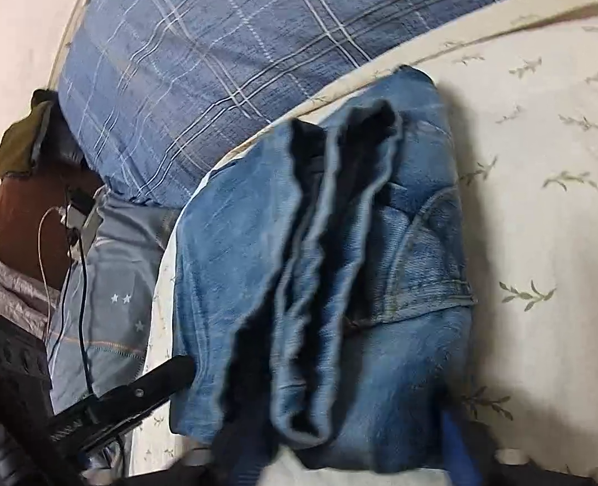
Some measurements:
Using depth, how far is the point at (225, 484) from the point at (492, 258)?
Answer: ~12.7 centimeters
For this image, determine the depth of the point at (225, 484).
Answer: ~6.8 centimeters
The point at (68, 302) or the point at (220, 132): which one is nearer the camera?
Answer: The point at (220, 132)
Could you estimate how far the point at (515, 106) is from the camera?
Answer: ~15.8 centimeters
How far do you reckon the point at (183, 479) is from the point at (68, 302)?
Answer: ~62.5 centimeters
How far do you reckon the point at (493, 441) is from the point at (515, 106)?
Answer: ~17.7 centimeters
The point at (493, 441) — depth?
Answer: ~6.6 centimeters
